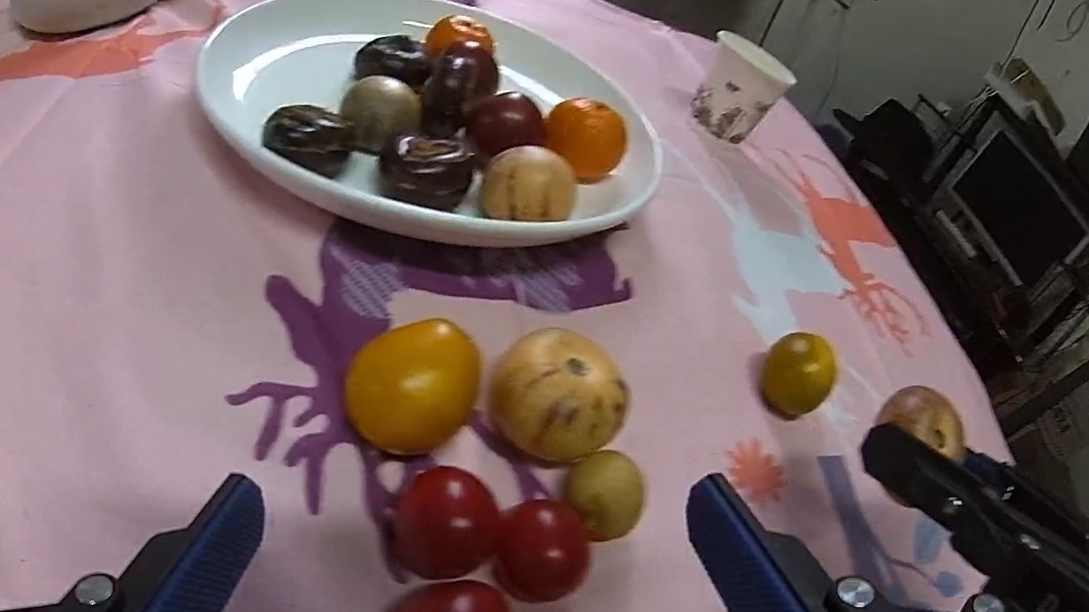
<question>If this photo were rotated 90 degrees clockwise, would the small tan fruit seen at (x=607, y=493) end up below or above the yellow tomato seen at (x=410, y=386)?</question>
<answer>below</answer>
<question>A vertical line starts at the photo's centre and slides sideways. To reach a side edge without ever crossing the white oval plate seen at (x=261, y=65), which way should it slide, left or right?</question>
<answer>right</answer>
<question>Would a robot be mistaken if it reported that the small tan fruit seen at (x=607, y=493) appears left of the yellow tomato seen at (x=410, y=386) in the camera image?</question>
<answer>yes</answer>
